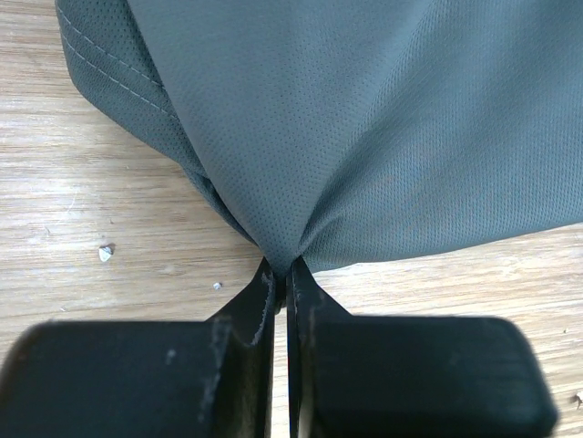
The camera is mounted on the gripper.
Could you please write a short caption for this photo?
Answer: A black gripper pinches a piece of grey-blue fabric above a light wood-grain surface.
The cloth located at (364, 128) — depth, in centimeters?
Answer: 12.6
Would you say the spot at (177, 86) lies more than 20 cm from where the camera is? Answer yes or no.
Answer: No.
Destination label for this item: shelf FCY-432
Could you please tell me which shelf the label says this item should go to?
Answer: The item should go to shelf FCY-432.
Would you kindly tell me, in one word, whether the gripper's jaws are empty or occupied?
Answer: Occupied
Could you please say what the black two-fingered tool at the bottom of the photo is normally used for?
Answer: Gripping and picking up objects
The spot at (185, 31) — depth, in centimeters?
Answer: 10.6
